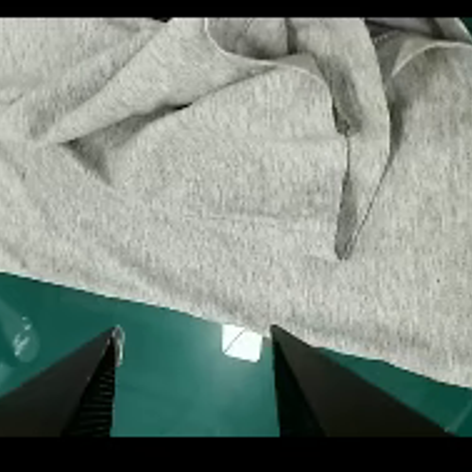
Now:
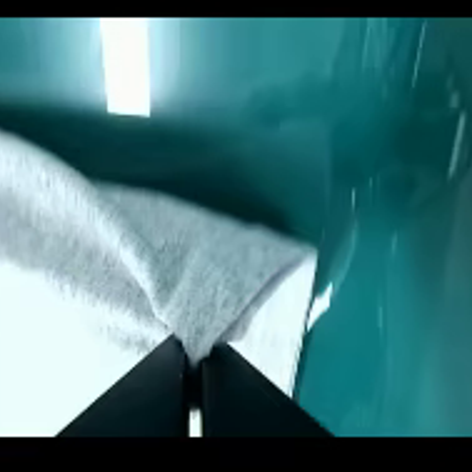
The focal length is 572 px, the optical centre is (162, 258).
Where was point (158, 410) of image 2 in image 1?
on the gripper
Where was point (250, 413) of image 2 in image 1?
on the gripper
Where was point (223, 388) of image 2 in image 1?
on the gripper
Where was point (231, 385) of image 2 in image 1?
on the gripper
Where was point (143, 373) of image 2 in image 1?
on the gripper
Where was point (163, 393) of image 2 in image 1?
on the gripper
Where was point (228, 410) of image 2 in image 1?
on the gripper
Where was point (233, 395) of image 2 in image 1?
on the gripper
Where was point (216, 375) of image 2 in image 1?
on the gripper
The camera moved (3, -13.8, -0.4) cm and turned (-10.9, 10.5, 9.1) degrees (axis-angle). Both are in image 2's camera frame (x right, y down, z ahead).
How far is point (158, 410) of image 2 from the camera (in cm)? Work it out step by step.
Same point in image 1: it moves with the camera, so can't triangulate
Depth by eye ≈ 11.2 cm
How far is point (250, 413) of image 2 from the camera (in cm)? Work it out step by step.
Same point in image 1: it moves with the camera, so can't triangulate
Depth by eye ≈ 11.4 cm
